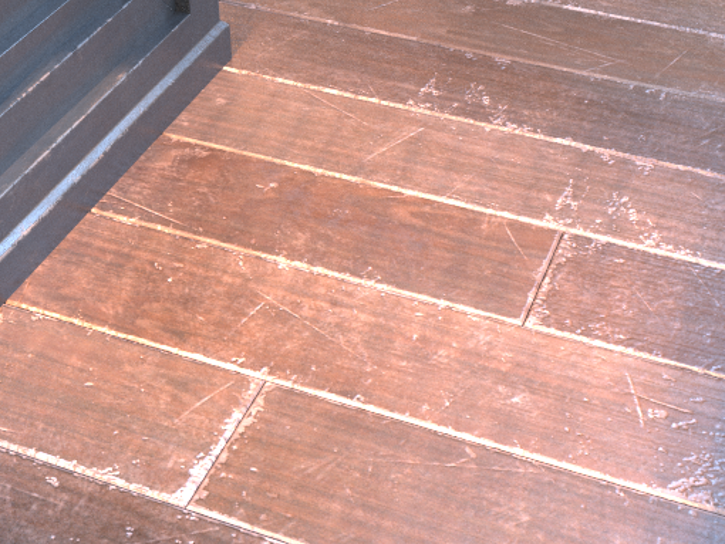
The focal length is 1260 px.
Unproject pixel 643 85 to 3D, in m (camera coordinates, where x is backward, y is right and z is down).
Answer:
(-3.14, 0.70, -0.47)

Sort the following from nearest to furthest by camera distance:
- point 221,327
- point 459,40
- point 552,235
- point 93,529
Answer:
point 93,529 → point 221,327 → point 552,235 → point 459,40

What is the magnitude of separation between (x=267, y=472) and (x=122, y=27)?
1.13 metres

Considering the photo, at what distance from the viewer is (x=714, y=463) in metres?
2.19

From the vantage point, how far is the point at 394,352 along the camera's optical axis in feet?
7.86

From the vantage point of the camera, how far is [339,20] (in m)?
3.37

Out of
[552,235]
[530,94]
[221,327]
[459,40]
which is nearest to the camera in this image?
[221,327]

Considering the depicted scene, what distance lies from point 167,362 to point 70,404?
0.64 ft

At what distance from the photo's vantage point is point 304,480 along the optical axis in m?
2.15

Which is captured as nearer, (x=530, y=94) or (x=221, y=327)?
(x=221, y=327)

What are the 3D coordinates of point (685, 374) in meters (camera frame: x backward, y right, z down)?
(-2.36, 0.60, 0.19)

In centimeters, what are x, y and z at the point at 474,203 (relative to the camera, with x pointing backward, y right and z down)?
(-275, 24, -15)

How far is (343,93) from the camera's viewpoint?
310 cm

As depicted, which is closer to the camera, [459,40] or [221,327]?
[221,327]

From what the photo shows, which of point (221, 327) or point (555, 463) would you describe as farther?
point (221, 327)

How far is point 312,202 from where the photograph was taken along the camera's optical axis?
275 cm

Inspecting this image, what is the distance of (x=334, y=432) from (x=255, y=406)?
157 mm

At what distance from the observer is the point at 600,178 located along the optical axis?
111 inches

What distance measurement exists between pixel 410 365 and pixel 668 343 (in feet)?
1.64

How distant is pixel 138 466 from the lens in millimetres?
2175

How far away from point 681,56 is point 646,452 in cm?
139

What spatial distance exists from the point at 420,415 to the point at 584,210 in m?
0.72

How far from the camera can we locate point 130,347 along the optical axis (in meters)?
2.40
